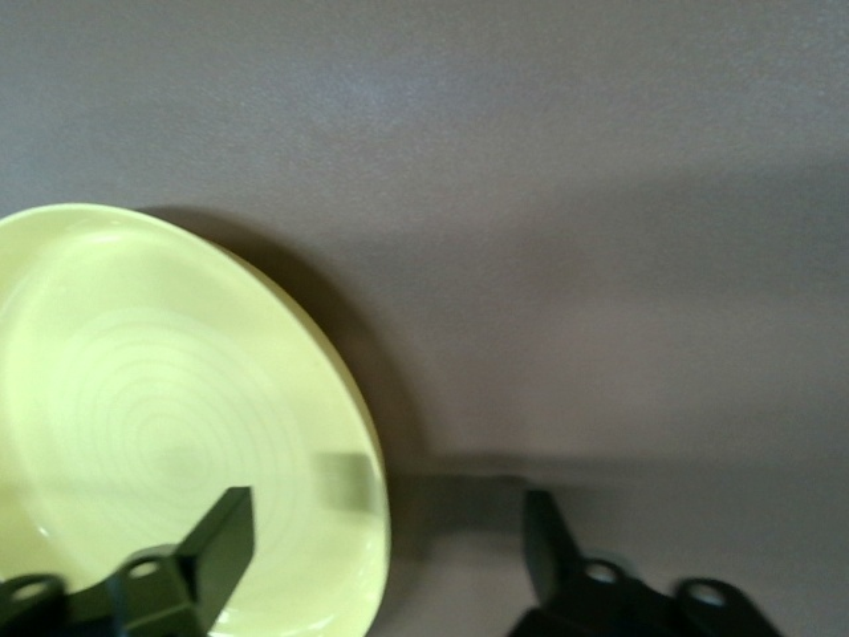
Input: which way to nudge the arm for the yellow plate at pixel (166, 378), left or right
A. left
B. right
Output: A
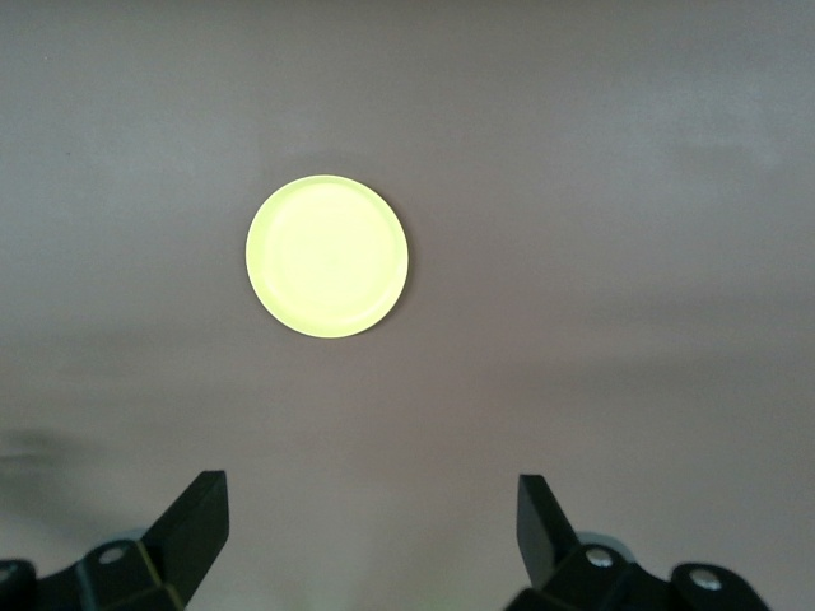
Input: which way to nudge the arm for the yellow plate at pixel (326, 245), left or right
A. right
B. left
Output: B
